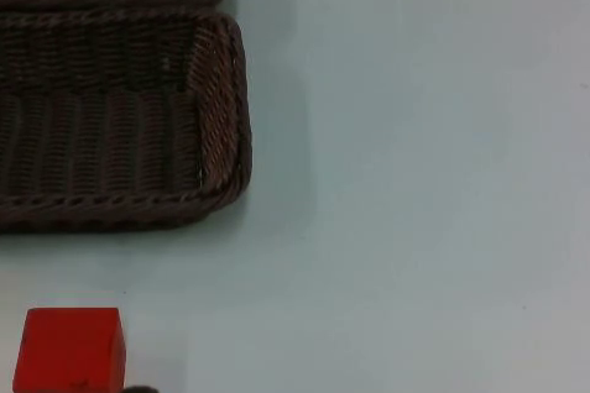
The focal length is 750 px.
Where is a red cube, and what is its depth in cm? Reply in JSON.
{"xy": [71, 367], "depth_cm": 38.2}
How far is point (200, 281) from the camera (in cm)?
47.0
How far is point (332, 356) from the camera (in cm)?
43.2
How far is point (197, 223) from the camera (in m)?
0.500
